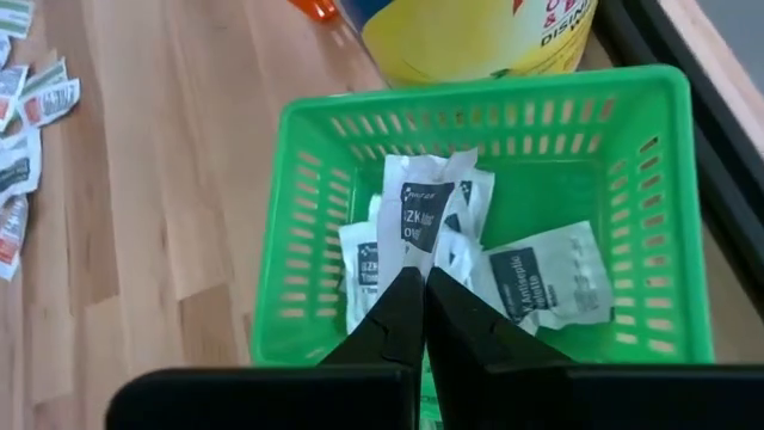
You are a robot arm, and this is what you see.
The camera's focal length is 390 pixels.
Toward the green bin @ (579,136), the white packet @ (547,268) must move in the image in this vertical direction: up.
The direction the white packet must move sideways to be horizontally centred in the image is left.
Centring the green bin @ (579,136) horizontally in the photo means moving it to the left.
